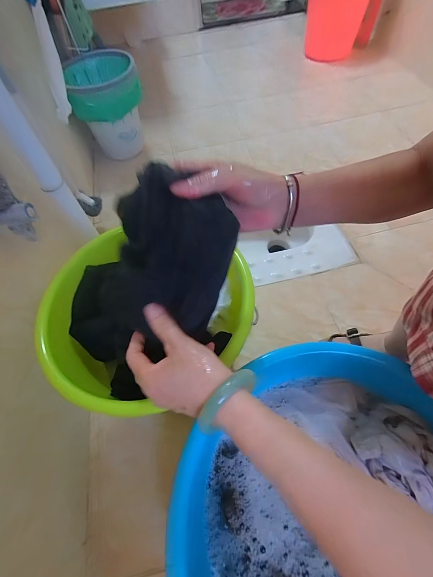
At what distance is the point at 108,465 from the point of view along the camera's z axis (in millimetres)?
535

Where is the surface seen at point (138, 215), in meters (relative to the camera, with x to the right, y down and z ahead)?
(-0.076, -0.072, 0.255)

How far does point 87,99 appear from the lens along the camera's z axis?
811 millimetres

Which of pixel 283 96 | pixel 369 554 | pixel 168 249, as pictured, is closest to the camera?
pixel 369 554

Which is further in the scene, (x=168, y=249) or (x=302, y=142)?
(x=302, y=142)

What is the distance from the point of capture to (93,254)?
46.1cm

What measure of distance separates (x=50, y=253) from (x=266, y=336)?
0.57 m

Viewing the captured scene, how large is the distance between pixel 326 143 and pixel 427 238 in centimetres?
56.6

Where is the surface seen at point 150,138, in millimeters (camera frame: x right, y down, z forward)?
(-268, -610, 1061)

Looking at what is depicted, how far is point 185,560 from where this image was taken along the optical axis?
1.311 ft

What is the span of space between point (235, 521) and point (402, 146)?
135.3 centimetres

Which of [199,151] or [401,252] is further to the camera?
[199,151]

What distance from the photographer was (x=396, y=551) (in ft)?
0.49

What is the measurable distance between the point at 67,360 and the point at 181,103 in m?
1.31

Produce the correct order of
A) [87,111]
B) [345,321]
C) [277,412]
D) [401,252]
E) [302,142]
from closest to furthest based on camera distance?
[277,412] < [345,321] < [401,252] < [87,111] < [302,142]

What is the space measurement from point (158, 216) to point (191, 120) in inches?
45.42

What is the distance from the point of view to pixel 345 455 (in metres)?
0.46

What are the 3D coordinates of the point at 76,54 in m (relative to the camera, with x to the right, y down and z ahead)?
(-0.489, -0.818, 0.913)

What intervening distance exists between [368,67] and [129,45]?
4.463ft

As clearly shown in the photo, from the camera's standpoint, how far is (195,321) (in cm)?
28.2

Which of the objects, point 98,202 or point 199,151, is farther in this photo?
point 199,151

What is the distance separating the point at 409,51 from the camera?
126.9 cm

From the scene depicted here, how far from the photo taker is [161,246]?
0.26m
